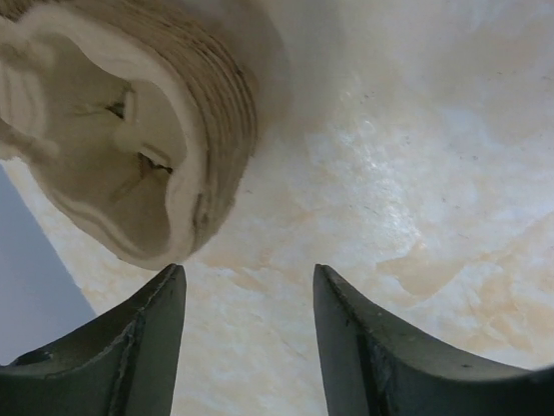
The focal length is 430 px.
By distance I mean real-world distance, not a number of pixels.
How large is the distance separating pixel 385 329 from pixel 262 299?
0.204 m

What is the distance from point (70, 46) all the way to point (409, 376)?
0.612 ft

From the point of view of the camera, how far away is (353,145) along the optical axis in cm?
21.0

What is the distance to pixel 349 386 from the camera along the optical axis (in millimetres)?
95

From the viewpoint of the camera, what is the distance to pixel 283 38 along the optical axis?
202 mm

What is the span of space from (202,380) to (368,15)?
0.322 m

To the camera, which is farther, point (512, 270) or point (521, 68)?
point (512, 270)

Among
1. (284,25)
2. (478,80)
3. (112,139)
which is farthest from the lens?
(112,139)

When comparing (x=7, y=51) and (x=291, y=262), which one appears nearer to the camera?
(x=7, y=51)

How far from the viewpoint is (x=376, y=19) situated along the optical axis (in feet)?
0.591

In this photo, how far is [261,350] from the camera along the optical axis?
31.6 centimetres

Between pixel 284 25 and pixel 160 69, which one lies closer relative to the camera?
pixel 160 69

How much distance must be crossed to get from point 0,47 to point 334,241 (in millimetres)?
188

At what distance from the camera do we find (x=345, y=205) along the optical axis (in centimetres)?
22.6

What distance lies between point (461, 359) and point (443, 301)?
0.160 m

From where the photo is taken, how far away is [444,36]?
0.172 m

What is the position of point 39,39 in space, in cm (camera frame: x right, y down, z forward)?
(-9.8, -7.0, 17.3)

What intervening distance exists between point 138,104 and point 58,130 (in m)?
0.042

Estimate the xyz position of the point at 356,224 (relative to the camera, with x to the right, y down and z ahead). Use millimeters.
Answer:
(41, 9, 228)

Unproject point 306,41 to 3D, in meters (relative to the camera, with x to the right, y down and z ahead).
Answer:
(0.013, -0.075, 0.198)

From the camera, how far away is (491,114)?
17.6 cm

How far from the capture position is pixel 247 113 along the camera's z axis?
200 millimetres

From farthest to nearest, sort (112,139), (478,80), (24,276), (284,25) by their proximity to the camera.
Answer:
(24,276)
(112,139)
(284,25)
(478,80)
